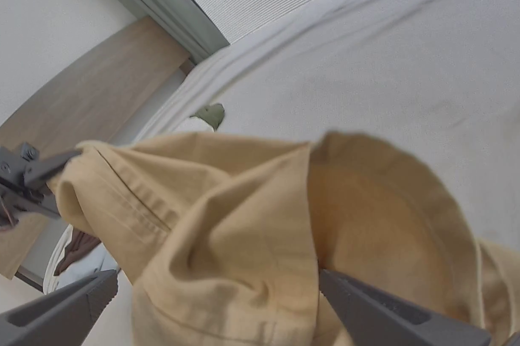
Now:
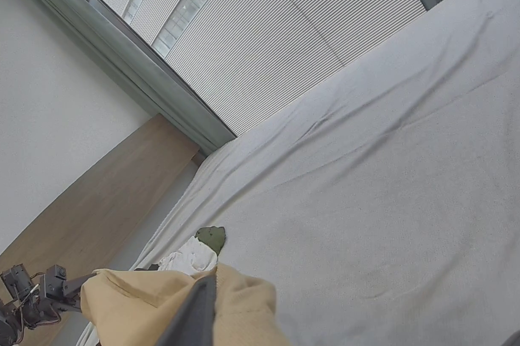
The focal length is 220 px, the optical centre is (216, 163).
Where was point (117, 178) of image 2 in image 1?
[98, 78]
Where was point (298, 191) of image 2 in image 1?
[315, 57]
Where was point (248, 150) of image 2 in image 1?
[249, 44]
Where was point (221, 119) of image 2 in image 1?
[216, 25]
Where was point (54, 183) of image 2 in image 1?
[28, 83]
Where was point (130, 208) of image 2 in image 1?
[112, 110]
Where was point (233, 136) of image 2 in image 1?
[227, 44]
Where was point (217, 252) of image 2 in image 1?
[215, 126]
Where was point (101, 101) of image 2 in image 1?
[83, 0]
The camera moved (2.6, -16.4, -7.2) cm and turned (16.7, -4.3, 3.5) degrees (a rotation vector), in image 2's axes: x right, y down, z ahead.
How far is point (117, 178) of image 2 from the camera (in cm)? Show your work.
Same point in image 1: (98, 78)
Lens distortion: too large to triangulate
Estimated depth ≈ 112.7 cm
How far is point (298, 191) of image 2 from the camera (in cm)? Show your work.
Same point in image 1: (315, 57)
Lens distortion: too large to triangulate
Estimated depth ≈ 47.7 cm
